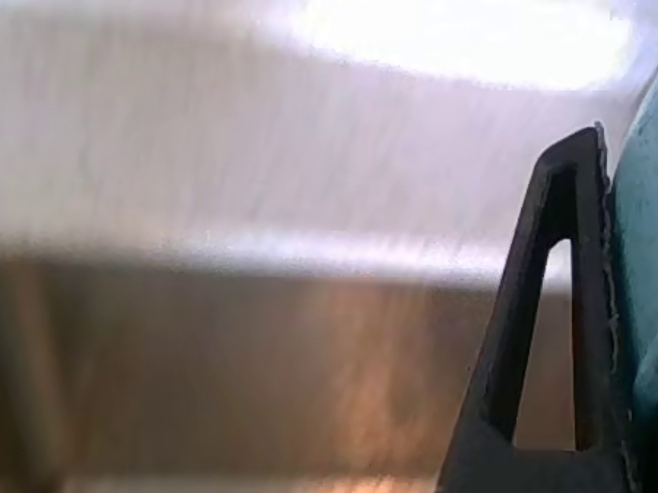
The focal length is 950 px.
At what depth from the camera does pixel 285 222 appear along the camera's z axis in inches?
14.26

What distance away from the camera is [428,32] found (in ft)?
1.336

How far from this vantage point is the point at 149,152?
1.202 ft

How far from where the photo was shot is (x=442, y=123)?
406 millimetres

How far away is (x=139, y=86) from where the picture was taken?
0.382 metres

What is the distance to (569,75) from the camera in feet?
1.396

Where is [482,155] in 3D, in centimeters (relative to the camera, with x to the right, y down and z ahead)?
(6.6, -3.9, 40.0)

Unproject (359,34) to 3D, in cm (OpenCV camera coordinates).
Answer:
(1.5, -9.1, 40.7)

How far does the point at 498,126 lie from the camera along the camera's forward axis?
1.351 ft

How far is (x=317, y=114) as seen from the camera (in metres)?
0.393

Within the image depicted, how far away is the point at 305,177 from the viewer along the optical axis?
0.376 m

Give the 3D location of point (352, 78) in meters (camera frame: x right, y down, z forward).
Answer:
(0.012, -0.072, 0.408)
